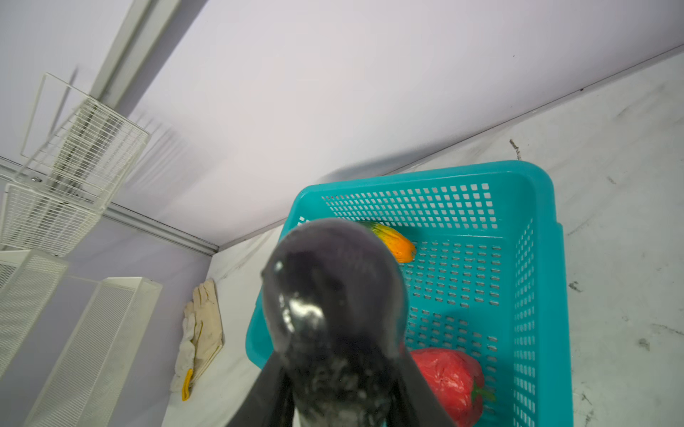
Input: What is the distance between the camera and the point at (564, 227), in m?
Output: approximately 0.270 metres
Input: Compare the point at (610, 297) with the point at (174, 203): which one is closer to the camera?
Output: the point at (610, 297)
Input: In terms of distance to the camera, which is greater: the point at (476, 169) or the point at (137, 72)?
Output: the point at (137, 72)
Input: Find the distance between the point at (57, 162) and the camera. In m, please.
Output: approximately 0.456 metres
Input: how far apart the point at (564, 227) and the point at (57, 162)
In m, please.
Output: approximately 0.818 metres
